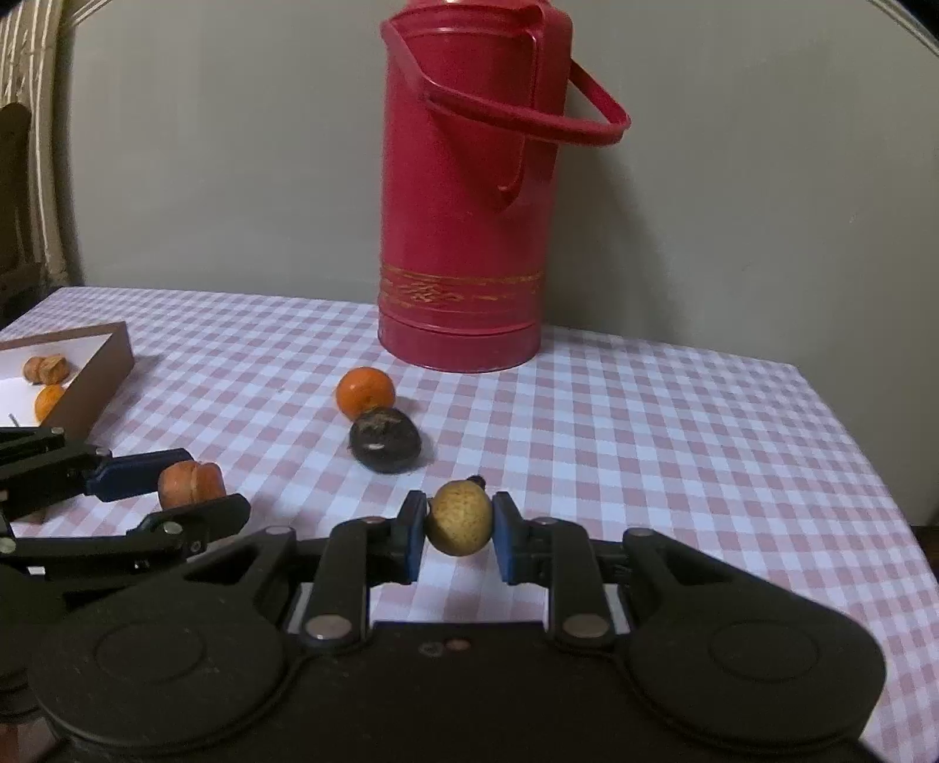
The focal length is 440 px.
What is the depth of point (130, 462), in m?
0.149
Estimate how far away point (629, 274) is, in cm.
43.1
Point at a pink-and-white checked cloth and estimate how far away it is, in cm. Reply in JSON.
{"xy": [719, 451], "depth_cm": 28.2}
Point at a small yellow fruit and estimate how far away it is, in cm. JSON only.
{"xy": [461, 509], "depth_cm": 12.9}
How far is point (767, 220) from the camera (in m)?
0.359
